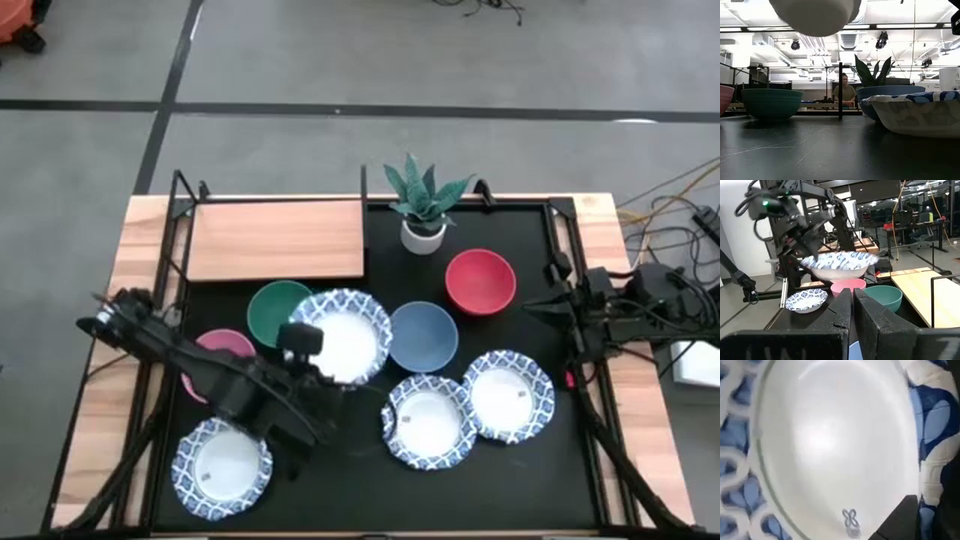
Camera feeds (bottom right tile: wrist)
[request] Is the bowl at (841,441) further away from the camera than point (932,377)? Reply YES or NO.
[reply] YES.
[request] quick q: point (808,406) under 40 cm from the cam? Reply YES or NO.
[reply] YES.
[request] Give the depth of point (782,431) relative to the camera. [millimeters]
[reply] I'd say 193 mm.
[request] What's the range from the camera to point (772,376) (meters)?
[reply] Looks like 0.182 m.
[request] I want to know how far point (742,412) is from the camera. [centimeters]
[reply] Roughly 19.2 cm from the viewpoint.
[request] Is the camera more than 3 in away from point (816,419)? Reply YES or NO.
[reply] YES.
